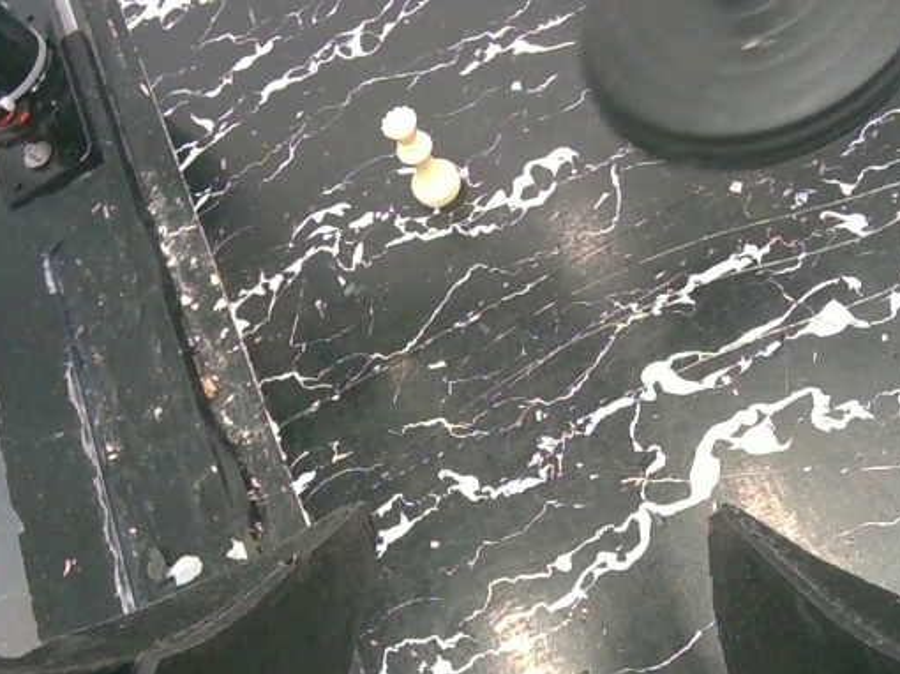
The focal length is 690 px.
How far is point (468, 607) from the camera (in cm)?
30.1
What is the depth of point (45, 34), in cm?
46.9
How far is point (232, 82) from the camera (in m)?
0.427
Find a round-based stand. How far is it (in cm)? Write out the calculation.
Location: (722, 83)
Opposite edges: (590, 84), (899, 84)
Apparent span = 899 - 590 = 309 px
Physical span ≈ 15.0 cm
Distance from the camera = focal length · physical span / apparent span = 690 · 15.0 / 309 = 33.5 cm
